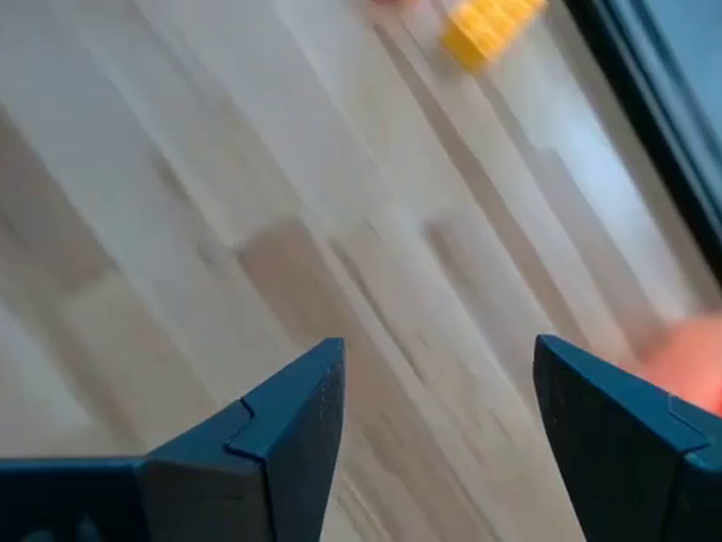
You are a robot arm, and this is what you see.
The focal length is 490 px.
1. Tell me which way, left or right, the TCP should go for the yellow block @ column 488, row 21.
right
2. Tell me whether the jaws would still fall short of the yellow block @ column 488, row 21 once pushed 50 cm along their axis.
No
